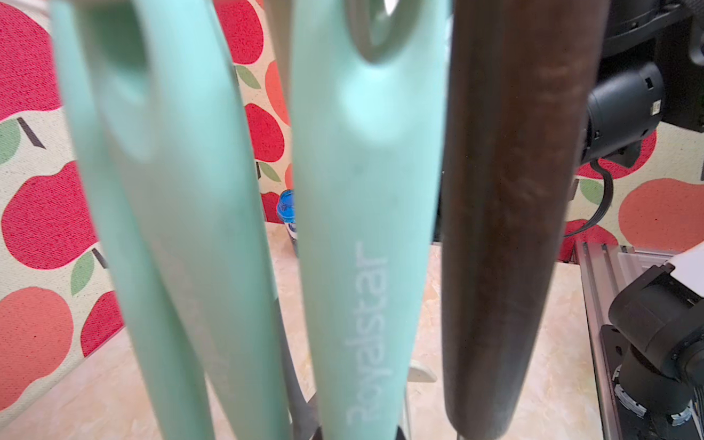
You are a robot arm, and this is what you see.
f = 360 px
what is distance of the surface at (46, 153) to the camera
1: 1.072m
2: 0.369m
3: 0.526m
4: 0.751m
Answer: 3
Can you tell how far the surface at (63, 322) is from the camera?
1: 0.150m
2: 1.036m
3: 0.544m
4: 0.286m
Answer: 3
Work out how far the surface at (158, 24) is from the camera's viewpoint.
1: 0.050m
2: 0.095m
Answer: 1
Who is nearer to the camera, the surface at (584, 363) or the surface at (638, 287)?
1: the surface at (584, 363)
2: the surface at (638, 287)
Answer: 2
